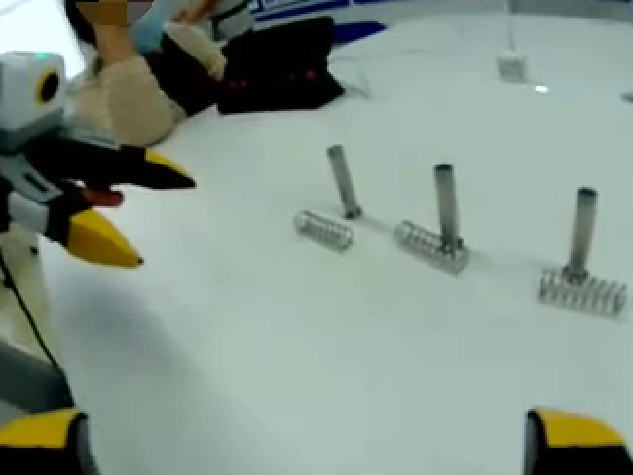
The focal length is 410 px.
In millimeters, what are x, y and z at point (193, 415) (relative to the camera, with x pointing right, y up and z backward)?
(-66, -97, -201)

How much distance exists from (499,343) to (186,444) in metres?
0.17

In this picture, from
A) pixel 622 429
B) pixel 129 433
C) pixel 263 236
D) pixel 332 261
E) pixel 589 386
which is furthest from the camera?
pixel 263 236

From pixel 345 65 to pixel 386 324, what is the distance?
0.66 m

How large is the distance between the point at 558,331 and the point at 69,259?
1.496ft

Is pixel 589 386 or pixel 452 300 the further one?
pixel 452 300

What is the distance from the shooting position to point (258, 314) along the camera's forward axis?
10.07 inches

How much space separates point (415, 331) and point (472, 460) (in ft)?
0.26

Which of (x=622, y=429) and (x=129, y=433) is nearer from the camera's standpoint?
(x=622, y=429)

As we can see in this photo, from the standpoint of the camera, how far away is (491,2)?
1.91m

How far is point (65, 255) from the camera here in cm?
40.7

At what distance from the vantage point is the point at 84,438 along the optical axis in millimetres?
91

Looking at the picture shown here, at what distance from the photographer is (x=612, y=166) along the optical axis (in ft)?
0.90

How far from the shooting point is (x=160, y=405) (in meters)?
0.21

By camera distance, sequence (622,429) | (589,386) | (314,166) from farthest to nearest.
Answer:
(314,166)
(589,386)
(622,429)

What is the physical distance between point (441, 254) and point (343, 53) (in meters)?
0.74

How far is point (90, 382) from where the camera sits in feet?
0.78

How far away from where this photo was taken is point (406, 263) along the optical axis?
10.17 inches

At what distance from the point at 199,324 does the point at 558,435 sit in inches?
8.97

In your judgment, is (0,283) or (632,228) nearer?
(632,228)

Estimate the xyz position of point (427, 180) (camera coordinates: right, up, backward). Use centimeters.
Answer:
(9.3, 4.8, -33.2)

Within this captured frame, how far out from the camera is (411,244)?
266mm

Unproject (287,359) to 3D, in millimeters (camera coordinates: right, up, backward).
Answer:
(-16, -68, -221)
